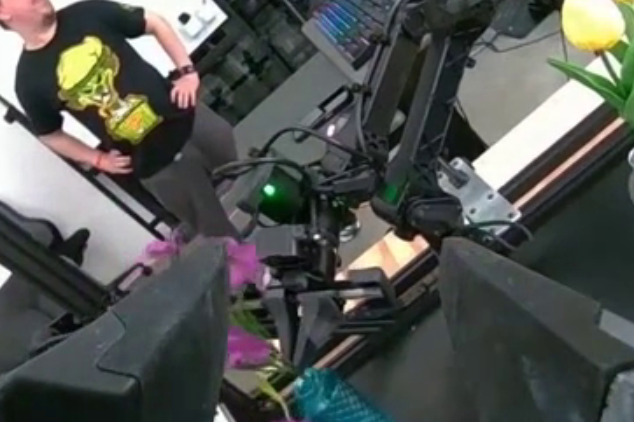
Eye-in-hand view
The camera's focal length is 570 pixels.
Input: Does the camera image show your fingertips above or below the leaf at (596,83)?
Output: below
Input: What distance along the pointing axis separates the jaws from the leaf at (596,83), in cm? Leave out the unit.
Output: 32.3
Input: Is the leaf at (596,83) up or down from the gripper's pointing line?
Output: down
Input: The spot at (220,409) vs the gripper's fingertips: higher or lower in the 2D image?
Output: lower
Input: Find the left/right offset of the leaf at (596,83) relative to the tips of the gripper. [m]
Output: right by 0.216
